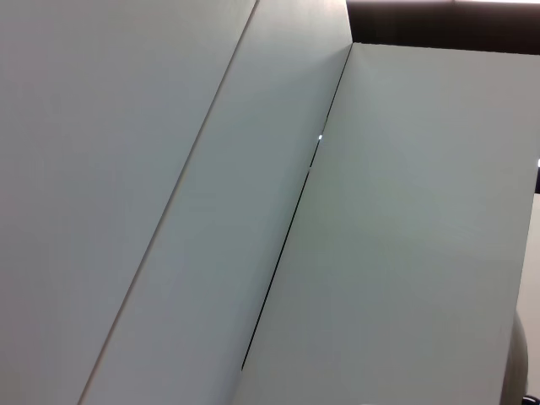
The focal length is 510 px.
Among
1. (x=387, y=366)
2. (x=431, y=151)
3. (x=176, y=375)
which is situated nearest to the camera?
(x=176, y=375)

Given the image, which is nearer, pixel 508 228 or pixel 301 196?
pixel 508 228

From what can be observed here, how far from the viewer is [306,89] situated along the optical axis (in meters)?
0.879

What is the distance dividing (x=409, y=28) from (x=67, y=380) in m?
2.825

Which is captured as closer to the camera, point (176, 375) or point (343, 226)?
point (176, 375)

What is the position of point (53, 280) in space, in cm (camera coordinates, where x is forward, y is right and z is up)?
(44.1, -17.9, -6.5)

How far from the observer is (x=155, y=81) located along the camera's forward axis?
1.663 feet

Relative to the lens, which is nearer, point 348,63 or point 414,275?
point 414,275

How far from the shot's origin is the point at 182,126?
564mm

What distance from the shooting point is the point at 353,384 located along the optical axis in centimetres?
80.5

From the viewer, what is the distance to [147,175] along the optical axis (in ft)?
1.721

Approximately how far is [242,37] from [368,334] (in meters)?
0.495

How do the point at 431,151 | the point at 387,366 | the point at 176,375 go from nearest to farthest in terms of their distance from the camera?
the point at 176,375
the point at 387,366
the point at 431,151

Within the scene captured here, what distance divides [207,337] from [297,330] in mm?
191

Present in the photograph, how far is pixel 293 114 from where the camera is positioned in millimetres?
846

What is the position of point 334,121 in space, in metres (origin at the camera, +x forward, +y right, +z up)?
(1.003, 0.137, 0.163)

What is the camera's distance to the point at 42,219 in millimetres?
417

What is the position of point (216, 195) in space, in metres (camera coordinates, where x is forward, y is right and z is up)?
(0.664, -0.062, 0.012)

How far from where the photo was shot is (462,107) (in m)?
0.939

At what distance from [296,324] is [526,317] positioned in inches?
65.10

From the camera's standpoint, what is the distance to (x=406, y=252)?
0.860 metres

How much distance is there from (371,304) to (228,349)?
0.243 m

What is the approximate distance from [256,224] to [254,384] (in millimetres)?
268
